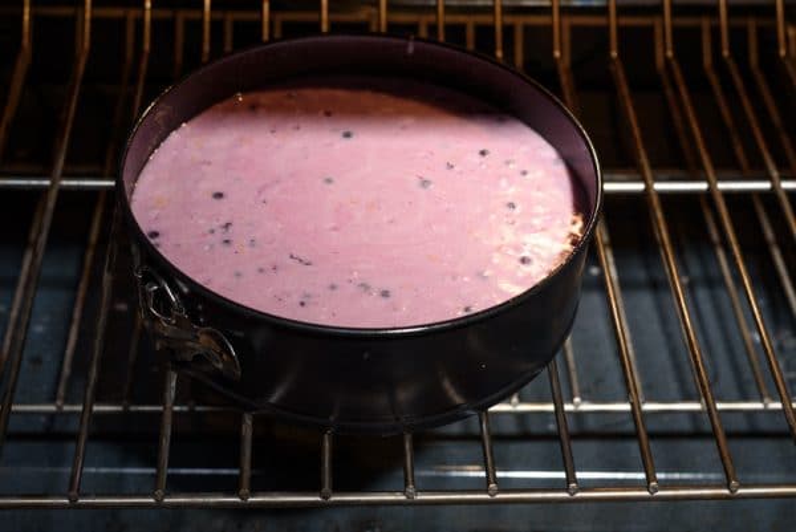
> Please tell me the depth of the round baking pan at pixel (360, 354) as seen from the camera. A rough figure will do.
73 cm
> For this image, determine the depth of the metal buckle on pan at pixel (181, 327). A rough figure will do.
75 cm
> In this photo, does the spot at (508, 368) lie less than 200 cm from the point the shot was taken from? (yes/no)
Yes
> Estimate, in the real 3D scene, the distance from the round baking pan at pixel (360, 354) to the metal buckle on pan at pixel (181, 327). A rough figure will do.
9 cm
